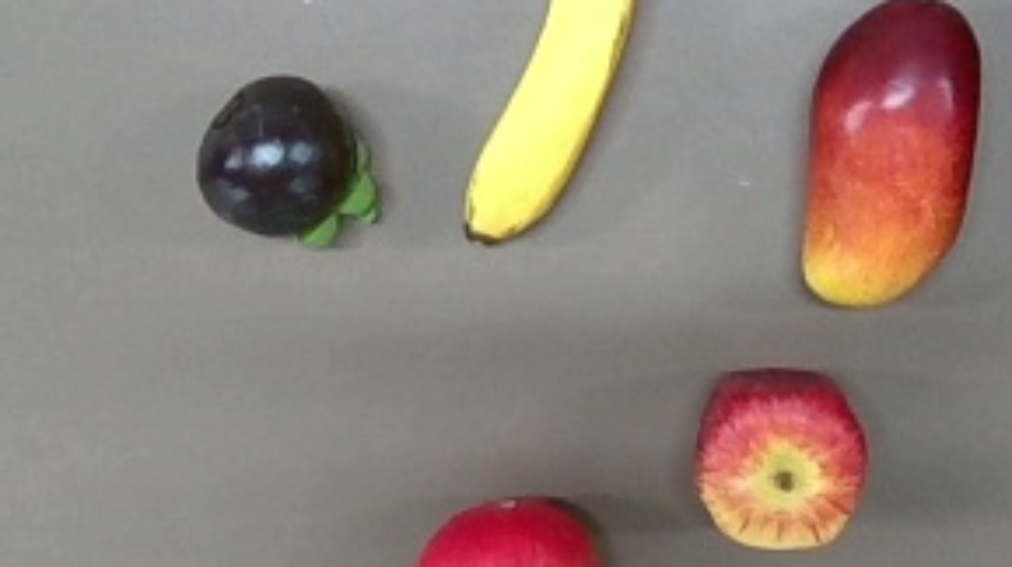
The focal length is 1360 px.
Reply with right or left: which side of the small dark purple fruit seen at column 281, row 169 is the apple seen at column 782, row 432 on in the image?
Right
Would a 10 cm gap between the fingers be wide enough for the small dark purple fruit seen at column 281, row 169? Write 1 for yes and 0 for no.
1
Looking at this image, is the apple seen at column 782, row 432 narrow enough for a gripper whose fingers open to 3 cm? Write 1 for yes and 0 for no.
0
